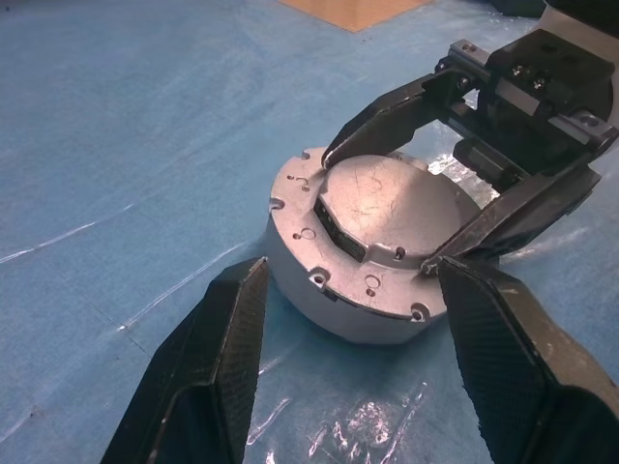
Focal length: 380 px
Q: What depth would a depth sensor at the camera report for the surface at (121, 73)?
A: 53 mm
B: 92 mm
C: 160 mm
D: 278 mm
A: D: 278 mm
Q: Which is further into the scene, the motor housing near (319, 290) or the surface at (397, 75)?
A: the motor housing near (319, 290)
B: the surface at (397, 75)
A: B: the surface at (397, 75)
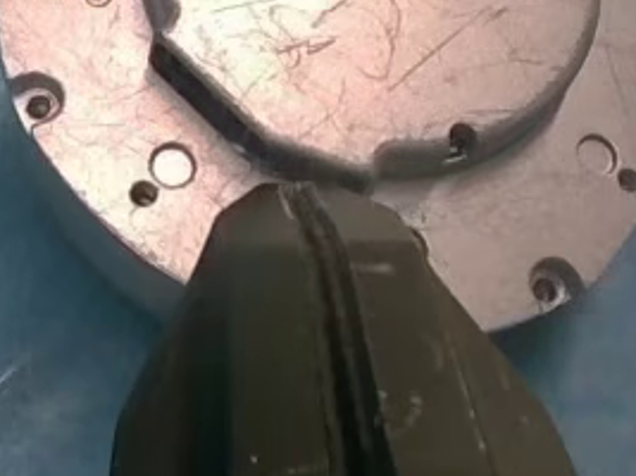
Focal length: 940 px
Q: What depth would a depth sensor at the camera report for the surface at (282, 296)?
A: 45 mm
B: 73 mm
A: B: 73 mm
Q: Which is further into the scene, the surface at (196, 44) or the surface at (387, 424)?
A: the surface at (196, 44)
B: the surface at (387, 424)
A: A: the surface at (196, 44)
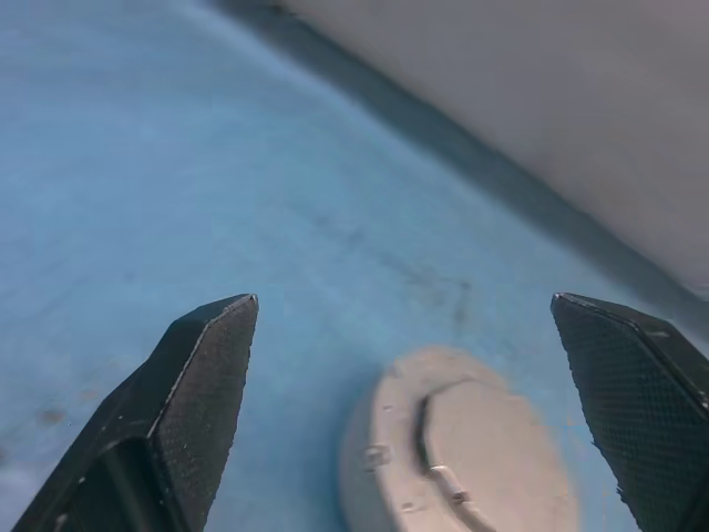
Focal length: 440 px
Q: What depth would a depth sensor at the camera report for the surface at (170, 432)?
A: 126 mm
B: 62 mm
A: B: 62 mm
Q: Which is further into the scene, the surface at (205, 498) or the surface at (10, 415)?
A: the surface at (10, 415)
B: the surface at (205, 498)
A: A: the surface at (10, 415)
